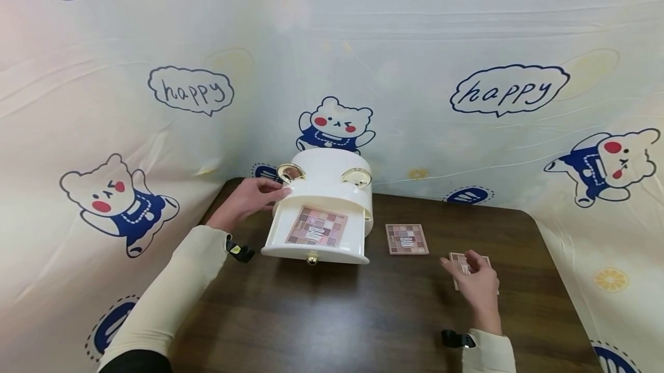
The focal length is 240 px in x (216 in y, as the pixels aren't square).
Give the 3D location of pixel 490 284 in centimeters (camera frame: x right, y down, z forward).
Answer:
(27.9, 20.5, 45.6)

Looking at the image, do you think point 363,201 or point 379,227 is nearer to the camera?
point 363,201

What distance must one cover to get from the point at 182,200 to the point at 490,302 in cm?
71.5

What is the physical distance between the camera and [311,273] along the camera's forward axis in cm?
62.3

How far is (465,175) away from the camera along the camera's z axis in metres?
0.686

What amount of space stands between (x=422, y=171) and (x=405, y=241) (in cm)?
22.5

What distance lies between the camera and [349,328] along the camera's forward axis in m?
0.535

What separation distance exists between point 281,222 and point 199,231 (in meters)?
0.163

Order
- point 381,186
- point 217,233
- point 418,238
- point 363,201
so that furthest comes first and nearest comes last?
point 381,186, point 418,238, point 363,201, point 217,233

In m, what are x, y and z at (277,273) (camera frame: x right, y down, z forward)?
(-0.161, 0.248, 0.621)

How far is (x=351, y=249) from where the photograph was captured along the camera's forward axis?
476mm

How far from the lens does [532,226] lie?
2.528ft

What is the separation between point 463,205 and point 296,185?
23.94 inches

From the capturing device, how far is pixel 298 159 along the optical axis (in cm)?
61.8

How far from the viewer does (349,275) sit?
0.624m

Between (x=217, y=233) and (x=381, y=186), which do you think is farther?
(x=381, y=186)

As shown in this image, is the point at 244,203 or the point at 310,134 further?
the point at 310,134

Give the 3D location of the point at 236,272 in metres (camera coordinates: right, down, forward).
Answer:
(-0.265, 0.245, 0.618)

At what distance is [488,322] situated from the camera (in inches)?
16.46

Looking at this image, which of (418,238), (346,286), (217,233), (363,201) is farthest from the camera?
(418,238)

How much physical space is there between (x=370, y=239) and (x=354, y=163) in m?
0.267

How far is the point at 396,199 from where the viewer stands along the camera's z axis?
2.755ft

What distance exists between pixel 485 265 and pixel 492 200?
0.343 m
